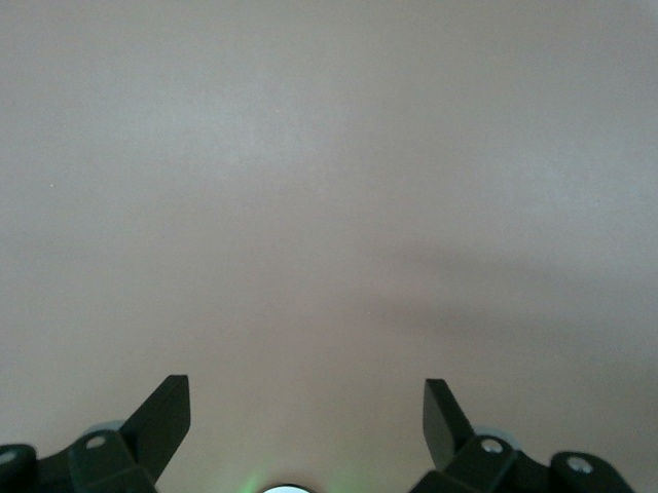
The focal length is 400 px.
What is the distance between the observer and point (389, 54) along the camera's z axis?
1.935 feet

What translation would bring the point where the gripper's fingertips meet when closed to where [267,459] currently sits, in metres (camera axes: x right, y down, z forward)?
(-0.103, 0.306, 0.534)

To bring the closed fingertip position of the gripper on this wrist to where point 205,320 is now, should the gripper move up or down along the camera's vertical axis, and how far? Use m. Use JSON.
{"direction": "down", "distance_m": 0.055}

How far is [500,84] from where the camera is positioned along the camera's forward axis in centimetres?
59.1

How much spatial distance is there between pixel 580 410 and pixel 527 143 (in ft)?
1.49

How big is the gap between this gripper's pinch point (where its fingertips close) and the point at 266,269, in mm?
492

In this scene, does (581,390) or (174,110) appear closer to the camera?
(174,110)

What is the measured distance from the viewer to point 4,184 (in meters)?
0.64

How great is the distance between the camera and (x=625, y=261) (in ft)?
2.05

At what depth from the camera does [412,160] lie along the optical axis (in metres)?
0.61

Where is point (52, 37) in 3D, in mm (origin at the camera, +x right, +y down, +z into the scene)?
(-424, -325, 601)

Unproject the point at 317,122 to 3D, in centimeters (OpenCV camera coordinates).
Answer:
(-2.3, -19.6, 60.8)

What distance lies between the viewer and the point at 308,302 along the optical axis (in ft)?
2.14

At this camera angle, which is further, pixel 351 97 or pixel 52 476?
pixel 351 97

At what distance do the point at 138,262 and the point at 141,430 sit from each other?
59.9 centimetres

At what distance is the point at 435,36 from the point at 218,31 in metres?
0.32

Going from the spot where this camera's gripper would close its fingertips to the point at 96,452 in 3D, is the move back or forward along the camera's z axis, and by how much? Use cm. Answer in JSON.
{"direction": "back", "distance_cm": 6.4}

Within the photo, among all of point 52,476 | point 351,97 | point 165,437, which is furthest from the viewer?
point 351,97

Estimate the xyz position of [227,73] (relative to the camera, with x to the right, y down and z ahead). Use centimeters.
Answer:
(-15.9, -27.0, 60.1)

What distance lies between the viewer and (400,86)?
59.6 centimetres

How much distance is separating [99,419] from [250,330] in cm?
32.3

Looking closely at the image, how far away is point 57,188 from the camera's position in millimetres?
637

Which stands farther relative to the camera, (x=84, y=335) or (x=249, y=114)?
(x=84, y=335)

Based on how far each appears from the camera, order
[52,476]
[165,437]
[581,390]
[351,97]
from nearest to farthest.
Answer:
[52,476]
[165,437]
[351,97]
[581,390]

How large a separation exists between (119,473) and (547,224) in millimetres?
663

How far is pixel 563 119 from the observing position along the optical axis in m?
0.60

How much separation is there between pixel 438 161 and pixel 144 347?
0.57m
